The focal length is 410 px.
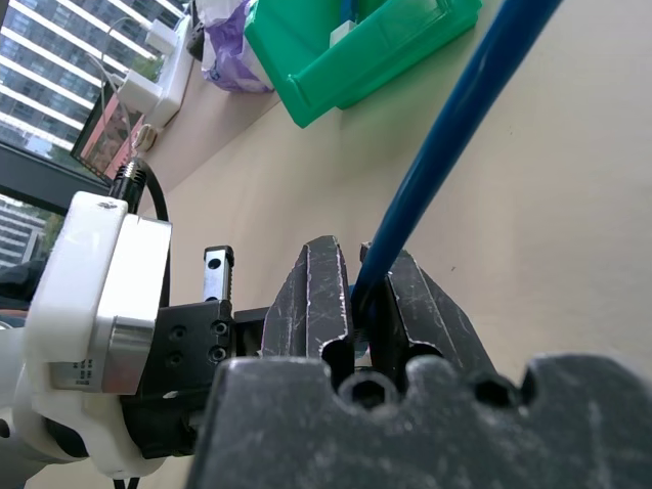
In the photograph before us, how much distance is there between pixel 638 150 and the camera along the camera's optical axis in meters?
0.13

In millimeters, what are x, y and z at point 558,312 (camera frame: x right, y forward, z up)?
(77, 133, -23)

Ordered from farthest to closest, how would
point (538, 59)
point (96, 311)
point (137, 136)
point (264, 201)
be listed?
point (137, 136) > point (264, 201) > point (538, 59) > point (96, 311)

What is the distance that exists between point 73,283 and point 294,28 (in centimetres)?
23.2

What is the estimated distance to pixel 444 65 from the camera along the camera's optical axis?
21.8 centimetres

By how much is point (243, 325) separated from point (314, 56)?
191 mm

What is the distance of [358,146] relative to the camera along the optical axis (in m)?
0.25

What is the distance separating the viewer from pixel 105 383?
0.10 metres

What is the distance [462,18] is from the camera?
20.5 cm

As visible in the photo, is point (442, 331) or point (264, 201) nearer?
point (442, 331)

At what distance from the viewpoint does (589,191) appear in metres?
0.14

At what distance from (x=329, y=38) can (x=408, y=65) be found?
7.1cm

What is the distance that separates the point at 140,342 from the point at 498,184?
0.14m

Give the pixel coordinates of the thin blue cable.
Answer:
(449,132)

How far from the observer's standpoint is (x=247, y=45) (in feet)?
1.09

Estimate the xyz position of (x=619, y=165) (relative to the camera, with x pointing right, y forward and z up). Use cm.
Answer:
(9.9, 13.5, 2.7)

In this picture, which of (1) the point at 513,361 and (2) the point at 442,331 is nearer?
(2) the point at 442,331

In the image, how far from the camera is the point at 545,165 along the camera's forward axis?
15.5 centimetres
